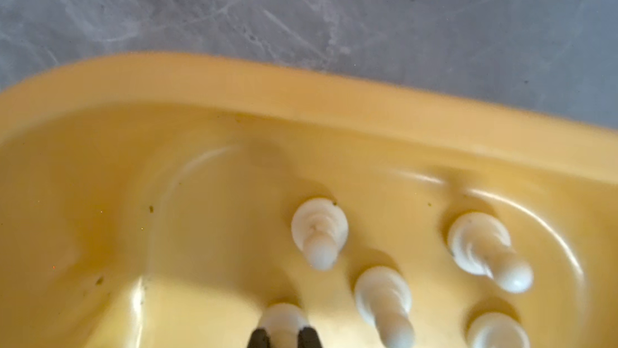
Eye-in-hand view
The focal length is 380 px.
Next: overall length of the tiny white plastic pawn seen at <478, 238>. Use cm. 2.2
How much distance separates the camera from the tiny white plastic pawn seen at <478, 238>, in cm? 9.8
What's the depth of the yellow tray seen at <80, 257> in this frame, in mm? 95
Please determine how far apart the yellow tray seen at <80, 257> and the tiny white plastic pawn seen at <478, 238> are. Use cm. 10.2
